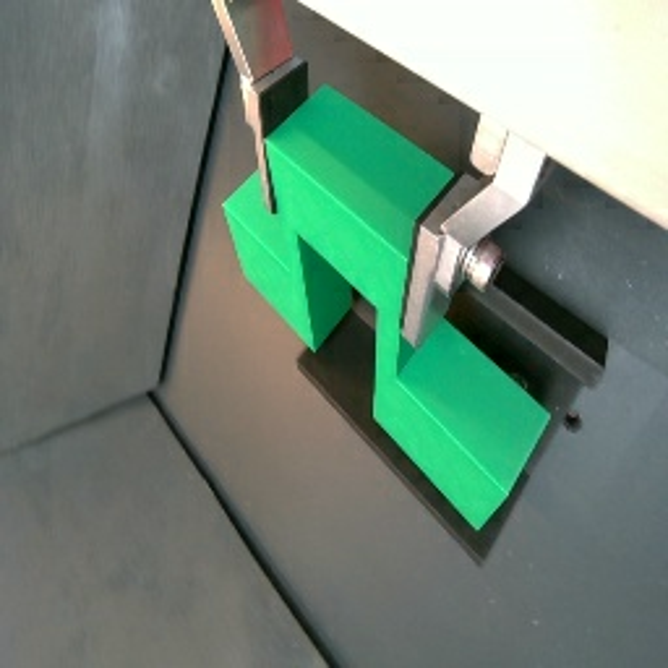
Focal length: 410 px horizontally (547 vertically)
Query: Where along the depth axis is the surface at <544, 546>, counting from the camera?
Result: about 19.9 cm
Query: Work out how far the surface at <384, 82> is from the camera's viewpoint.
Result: about 22.1 cm
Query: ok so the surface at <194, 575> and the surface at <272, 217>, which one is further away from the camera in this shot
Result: the surface at <194, 575>
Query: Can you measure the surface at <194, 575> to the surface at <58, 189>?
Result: about 24.6 cm
